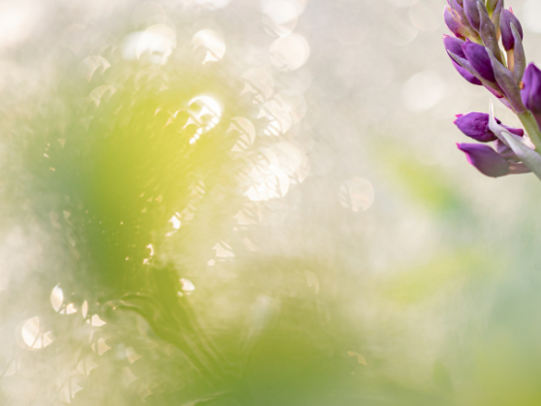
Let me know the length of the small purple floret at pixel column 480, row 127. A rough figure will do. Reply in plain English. It measures roughly 12 mm.
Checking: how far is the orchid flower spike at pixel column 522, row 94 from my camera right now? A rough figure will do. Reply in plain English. 104 mm or so.
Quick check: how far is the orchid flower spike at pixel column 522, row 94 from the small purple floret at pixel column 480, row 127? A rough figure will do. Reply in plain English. 11 mm
